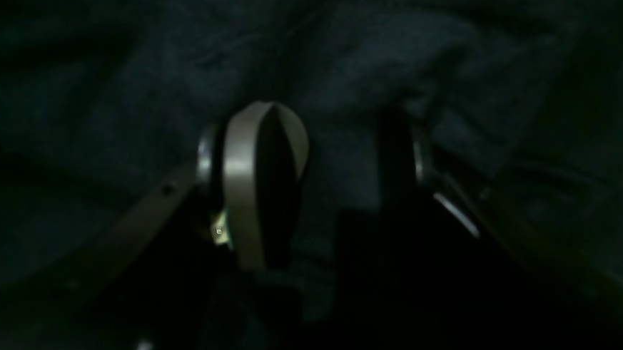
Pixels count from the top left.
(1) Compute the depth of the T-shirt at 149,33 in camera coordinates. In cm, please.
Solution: 12.6 cm
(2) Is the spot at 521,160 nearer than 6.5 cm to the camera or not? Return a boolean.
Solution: False
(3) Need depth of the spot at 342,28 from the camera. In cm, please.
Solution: 11.7 cm
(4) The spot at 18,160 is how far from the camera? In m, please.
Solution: 0.132 m
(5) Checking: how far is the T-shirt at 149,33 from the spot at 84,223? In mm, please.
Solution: 65 mm
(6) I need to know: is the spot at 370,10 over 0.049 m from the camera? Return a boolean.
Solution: True
